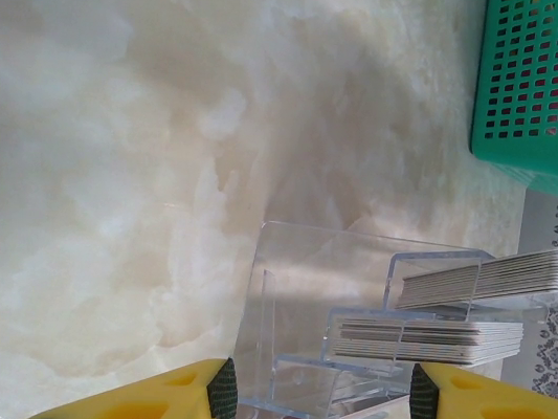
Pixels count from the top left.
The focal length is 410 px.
To line the gripper up with the teal basket at column 542, row 69, it needs to move 0.187 metres right.
Ignoring sideways offset, the teal basket at column 542, row 69 is ahead of the fingertips along the tool axis by 0.306 metres.
